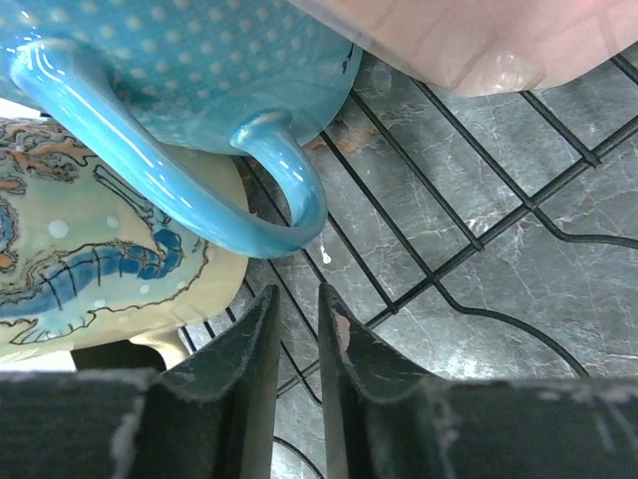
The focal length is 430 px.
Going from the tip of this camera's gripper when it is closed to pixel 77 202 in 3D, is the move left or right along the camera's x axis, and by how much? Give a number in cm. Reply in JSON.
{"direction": "left", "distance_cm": 6.5}

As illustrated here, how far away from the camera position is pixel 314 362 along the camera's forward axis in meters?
0.199

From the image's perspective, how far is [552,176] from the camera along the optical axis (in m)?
0.136

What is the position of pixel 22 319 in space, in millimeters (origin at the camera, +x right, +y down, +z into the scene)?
(-84, 23, 117)

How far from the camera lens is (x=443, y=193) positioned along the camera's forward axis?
6.16 inches

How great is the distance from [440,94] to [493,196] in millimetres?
40

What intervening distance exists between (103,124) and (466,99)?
0.114m

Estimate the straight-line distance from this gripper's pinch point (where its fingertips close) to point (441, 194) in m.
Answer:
0.064

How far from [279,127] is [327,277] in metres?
0.079

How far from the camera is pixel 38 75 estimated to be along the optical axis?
8.9cm

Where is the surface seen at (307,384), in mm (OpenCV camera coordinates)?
(-6, 69, 203)

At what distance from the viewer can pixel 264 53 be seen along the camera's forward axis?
114 millimetres

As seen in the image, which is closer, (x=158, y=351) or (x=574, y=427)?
(x=574, y=427)

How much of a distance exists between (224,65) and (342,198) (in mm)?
84

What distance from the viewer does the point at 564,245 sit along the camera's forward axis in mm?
136

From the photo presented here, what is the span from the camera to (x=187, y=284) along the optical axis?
159mm

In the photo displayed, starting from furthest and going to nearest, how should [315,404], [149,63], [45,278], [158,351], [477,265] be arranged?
[158,351] > [315,404] > [477,265] > [45,278] > [149,63]

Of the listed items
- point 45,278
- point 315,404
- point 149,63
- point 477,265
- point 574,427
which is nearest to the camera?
point 574,427

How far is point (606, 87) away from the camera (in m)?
0.126

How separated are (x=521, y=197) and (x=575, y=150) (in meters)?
0.020

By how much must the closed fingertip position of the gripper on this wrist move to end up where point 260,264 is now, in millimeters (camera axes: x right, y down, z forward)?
(-20, -6, 63)

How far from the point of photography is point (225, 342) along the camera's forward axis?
9.4cm

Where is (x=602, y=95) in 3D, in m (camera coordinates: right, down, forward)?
(0.081, -0.041, 0.126)

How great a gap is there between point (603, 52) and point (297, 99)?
84 mm

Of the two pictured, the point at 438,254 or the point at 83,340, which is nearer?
the point at 83,340

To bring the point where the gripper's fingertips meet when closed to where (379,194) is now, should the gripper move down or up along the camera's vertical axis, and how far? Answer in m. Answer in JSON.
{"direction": "up", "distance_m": 0.037}

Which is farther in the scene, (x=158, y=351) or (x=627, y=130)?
(x=158, y=351)
